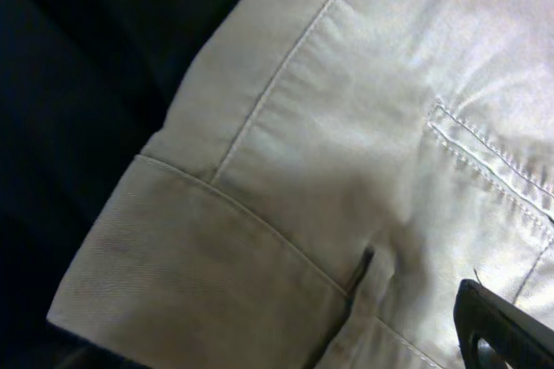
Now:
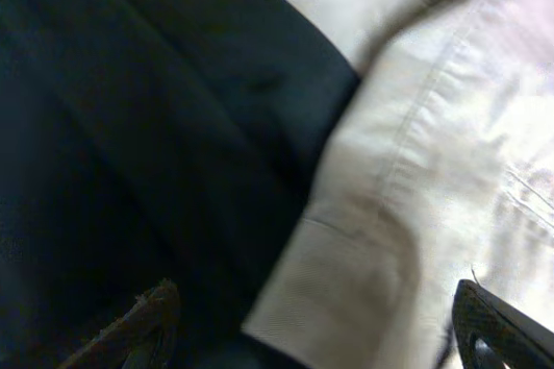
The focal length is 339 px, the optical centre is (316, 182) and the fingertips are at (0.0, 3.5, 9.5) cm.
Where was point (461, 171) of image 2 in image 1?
[372, 98]
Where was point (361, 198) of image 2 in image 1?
[223, 124]
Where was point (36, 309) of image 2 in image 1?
out of view
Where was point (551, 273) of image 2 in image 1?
[481, 220]
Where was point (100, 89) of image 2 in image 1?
out of view
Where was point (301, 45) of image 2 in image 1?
out of view
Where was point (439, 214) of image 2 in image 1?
[336, 146]
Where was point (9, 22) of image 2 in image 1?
out of view
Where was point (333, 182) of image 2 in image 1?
[188, 104]
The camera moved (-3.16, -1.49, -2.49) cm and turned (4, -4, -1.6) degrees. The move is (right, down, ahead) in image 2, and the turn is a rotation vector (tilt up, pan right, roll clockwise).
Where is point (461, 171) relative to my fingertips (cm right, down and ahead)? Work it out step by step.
Match in image 1: (372, 98)
Lens distortion: small
Corrected for the turn = (372, 98) rotated by (-4, 4, 1.6) degrees = (398, 124)
Disparity in x = 398 - 461 = -63 px
Pixels from centre = 398 - 316 = 82 px
Depth = (focal length · move right - pixels from centre · move ahead) / disparity = (339 · (-3.16) - 82 · (-2.49)) / (-63) = (-1071.24 - (-204.18)) / (-63) = -867.06 / (-63) = 13.8 cm
Right of the camera = (x - centre x) · depth / focal length = (461 - 316) · 13.8 / 339 = 5.9 cm
Down from the camera = (y - centre y) · depth / focal length = (171 - 182) · 13.8 / 339 = -0.4 cm
Offset = (right, down, depth) - fingertips = (5.9, -0.4, 13.8) - (0.0, 3.5, 9.5) = (5.9, -3.9, 4.3) cm
Between the fingers? no
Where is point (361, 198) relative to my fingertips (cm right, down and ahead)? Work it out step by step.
Match in image 1: (223, 124)
Lens distortion: small
Corrected for the turn = (223, 124) rotated by (-4, 4, 1.6) degrees = (250, 147)
Disparity in x = 250 - 361 = -111 px
Pixels from centre = 250 - 316 = -66 px
Depth = (focal length · move right - pixels from centre · move ahead) / disparity = (339 · (-3.16) - (-66) · (-2.49)) / (-111) = (-1071.24 - 164.34) / (-111) = -1235.58 / (-111) = 11.1 cm
Right of the camera = (x - centre x) · depth / focal length = (361 - 316) · 11.1 / 339 = 1.5 cm
Down from the camera = (y - centre y) · depth / focal length = (198 - 182) · 11.1 / 339 = 0.5 cm
Offset = (right, down, depth) - fingertips = (1.5, 0.5, 11.1) - (0.0, 3.5, 9.5) = (1.5, -3.0, 1.6) cm
Between the fingers? no
